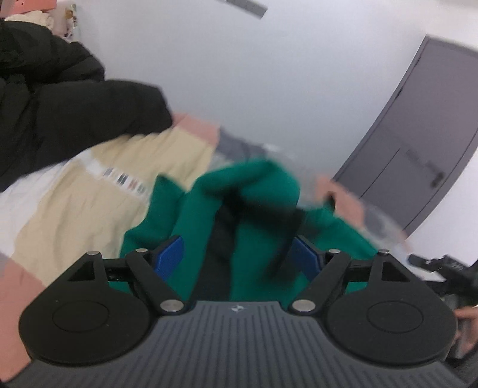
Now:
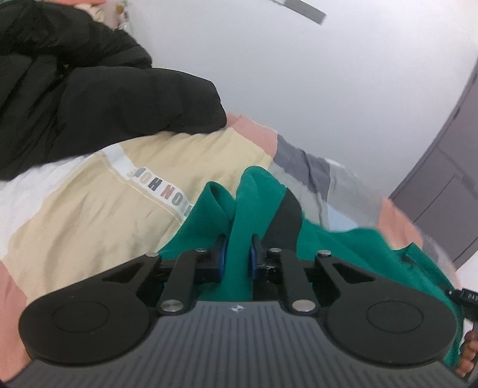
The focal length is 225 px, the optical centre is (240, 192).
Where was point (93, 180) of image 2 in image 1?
[74, 182]
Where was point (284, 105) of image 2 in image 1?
[227, 96]
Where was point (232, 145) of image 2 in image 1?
[180, 141]
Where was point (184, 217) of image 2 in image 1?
[147, 203]
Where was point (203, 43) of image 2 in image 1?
[149, 43]
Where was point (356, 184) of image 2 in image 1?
[292, 164]
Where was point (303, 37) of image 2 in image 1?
[244, 31]
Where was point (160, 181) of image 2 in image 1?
[126, 176]
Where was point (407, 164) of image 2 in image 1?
[351, 141]
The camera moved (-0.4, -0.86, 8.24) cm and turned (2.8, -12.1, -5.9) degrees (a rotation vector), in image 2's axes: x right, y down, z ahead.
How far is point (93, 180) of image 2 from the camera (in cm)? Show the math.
In image 1: (74, 182)
Lens distortion: too large to triangulate
Depth by eye ≈ 23.8 cm
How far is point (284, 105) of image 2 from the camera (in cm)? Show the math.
In image 1: (227, 96)
Lens distortion: too large to triangulate
Depth by eye ≈ 138.7 cm
